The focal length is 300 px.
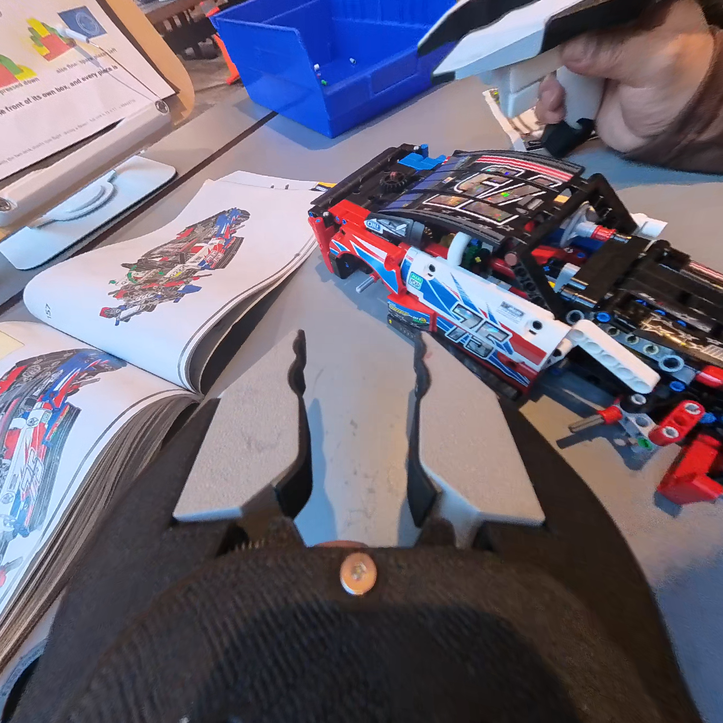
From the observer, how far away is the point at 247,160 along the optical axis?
1.323ft

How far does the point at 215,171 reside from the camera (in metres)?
0.404

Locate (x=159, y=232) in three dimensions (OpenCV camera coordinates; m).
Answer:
(-0.220, -0.140, 0.330)

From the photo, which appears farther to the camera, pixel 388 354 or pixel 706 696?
pixel 388 354

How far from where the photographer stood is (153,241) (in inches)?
12.19

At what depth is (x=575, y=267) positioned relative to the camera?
0.511 feet

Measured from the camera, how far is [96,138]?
1.029 feet

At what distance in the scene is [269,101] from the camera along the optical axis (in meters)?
0.466

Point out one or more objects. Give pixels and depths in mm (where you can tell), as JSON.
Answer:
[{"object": "open instruction booklet", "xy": [168, 281], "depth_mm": 240}, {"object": "blue bin", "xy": [336, 66], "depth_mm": 534}, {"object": "partly built lego car", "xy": [489, 274]}, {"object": "grey tabletop", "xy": [352, 391], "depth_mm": 193}]

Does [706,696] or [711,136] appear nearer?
[706,696]

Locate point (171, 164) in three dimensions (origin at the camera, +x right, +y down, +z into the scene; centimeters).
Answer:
(-27.7, -28.6, 44.2)

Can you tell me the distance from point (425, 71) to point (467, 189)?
355mm

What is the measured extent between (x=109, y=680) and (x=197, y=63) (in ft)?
15.108

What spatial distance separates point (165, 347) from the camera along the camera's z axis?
0.649 feet

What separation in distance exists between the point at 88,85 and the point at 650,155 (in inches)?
20.72

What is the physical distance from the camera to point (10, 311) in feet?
1.024

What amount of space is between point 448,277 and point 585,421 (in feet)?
0.317

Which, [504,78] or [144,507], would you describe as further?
[504,78]
